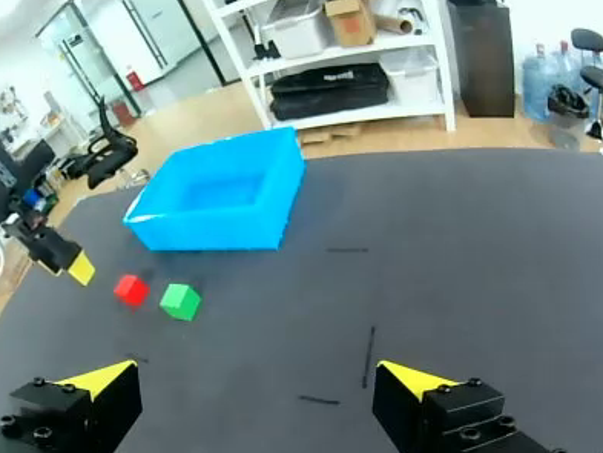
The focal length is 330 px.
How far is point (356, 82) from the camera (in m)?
1.615
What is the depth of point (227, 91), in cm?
325.7
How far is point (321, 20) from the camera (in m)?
1.321
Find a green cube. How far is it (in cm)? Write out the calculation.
Pixel: (180, 301)
Edges: (164, 293), (199, 310)
Size in the image = √((199 − 164)² + (310 − 293)²) = 39 px
Physical size ≈ 4.5 cm
Depth = focal length × physical size ÷ size in the image = 330 × 4.5 ÷ 39 = 38.1 cm
